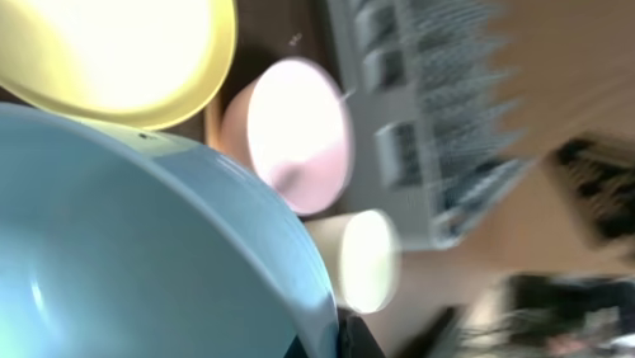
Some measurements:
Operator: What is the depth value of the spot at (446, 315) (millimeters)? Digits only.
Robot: 641
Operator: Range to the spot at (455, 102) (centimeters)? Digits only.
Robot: 66.8
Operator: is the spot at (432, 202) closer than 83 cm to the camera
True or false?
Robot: true
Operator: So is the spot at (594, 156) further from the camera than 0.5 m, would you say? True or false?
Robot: false
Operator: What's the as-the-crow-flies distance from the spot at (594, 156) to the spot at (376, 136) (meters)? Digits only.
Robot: 0.188
